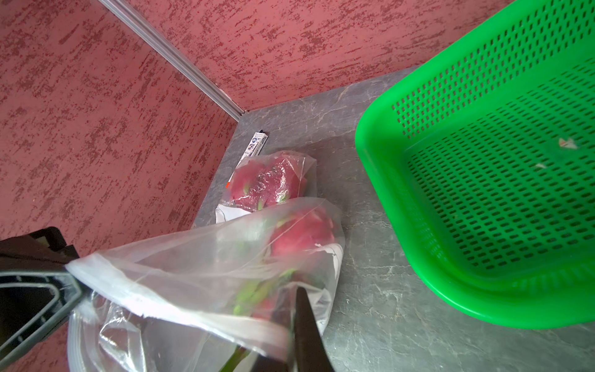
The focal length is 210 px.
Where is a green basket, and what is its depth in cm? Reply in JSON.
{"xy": [486, 194], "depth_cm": 25.8}
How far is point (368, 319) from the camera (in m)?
0.282
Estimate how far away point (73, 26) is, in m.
0.497
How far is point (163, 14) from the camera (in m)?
0.537
